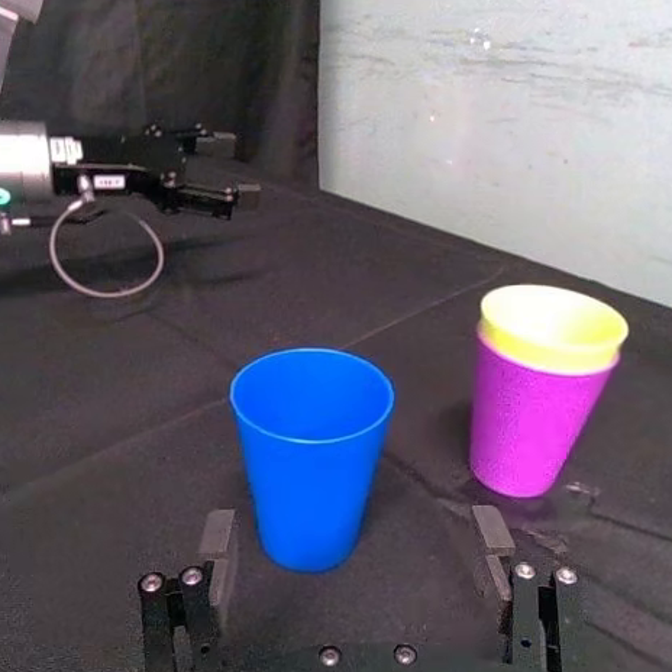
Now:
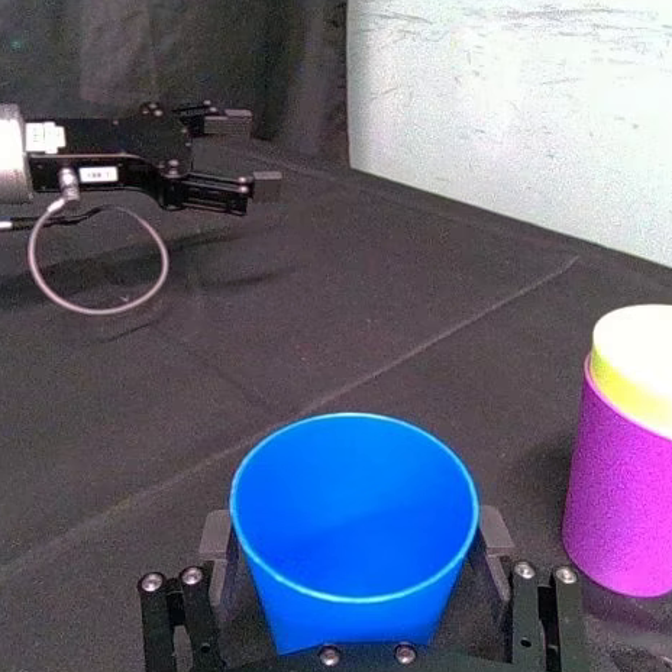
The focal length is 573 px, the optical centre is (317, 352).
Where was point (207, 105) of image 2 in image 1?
[199, 128]
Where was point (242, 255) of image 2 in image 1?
[223, 259]
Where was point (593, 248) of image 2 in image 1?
[520, 261]
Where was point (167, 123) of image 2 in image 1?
[165, 142]
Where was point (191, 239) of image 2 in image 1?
[180, 244]
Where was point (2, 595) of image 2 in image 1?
[42, 496]
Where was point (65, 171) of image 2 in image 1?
[83, 178]
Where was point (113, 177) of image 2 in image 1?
[121, 184]
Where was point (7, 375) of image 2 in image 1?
[27, 347]
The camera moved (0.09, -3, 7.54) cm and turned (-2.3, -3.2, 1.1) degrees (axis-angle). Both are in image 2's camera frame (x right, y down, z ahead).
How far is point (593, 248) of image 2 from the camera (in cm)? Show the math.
In image 1: (520, 261)
Lens distortion: small
Corrected for the turn = (520, 261) rotated by (2.3, 3.2, -1.1) degrees = (556, 231)
Parallax in x = 556 − 593 = -37 px
Pixels from centre = 556 − 317 = 239 px
Depth = (focal length × move right − pixels from centre × move ahead) ÷ parallax = (573 × 0.09 − 239 × 7.54) ÷ (-37) = (51.57 − 1802.06) ÷ (-37) = -1750.49 ÷ (-37) = 47.3 cm
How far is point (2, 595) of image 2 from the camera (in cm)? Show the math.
In image 1: (42, 496)
Lens distortion: small
Corrected for the turn = (42, 496) rotated by (2.3, 3.2, -1.1) degrees = (85, 473)
Parallax in y = 473 − 595 = -122 px
Pixels from centre = 473 − 352 = 121 px
Depth = (focal length × move down − pixels from centre × move ahead) ÷ parallax = (573 × (-3) − 121 × 7.54) ÷ (-122) = (-1719 − 912.34) ÷ (-122) = -2631.34 ÷ (-122) = 21.6 cm
